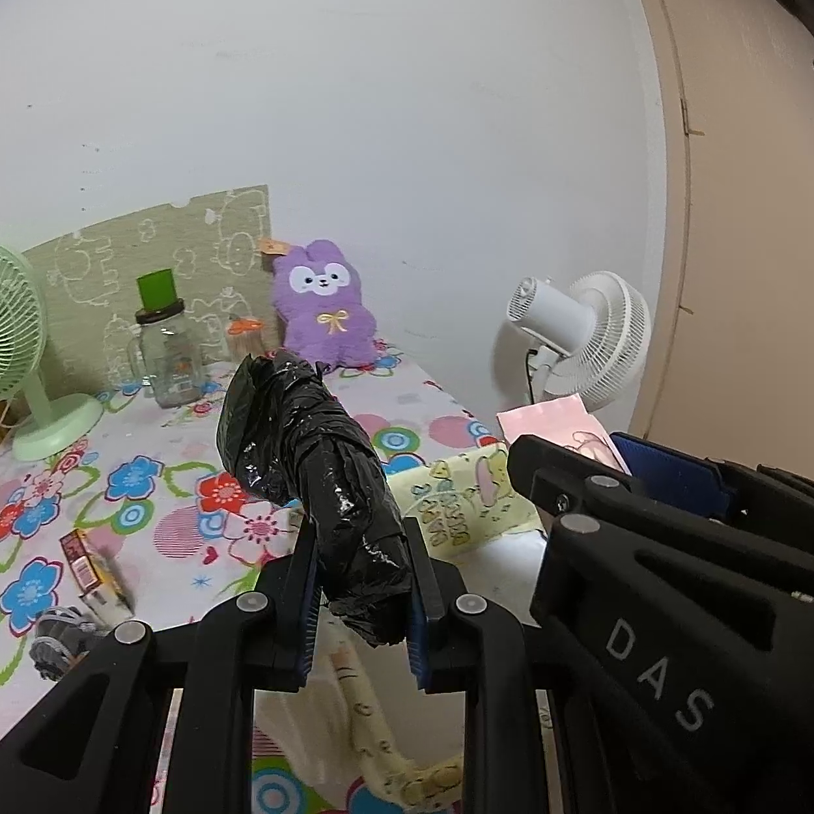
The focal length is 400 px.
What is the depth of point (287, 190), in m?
0.552
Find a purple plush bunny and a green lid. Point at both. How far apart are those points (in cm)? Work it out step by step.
Purple plush bunny: at (315, 283), depth ≈ 54.9 cm
Green lid: at (155, 286), depth ≈ 44.9 cm
Difference across the image ≈ 20.1 cm
Depth difference = 54.9 - 44.9 = 10.0 cm
Distance = √(difference across the image² + depth difference²) = √(20.1² + 10.0²) = 22.5 cm
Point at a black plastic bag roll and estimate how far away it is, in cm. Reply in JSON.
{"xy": [286, 439], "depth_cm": 10.7}
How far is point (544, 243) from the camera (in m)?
0.730
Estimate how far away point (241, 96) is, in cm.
44.6
